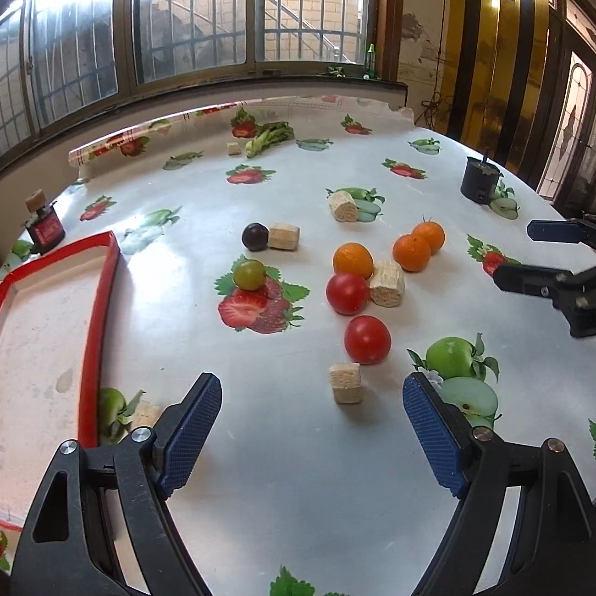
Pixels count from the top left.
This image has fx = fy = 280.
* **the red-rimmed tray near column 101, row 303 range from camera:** 20 centimeters
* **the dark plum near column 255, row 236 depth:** 25 centimeters
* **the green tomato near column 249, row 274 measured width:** 3 centimeters
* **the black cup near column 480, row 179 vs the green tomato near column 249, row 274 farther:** The black cup
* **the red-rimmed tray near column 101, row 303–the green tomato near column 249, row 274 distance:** 14 centimeters
